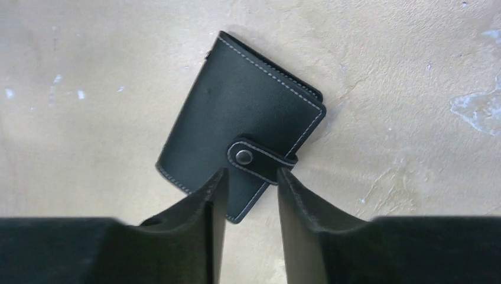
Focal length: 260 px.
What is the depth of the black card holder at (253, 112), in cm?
16.6
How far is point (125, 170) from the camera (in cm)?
21.2
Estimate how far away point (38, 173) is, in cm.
23.6
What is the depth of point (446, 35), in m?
0.134
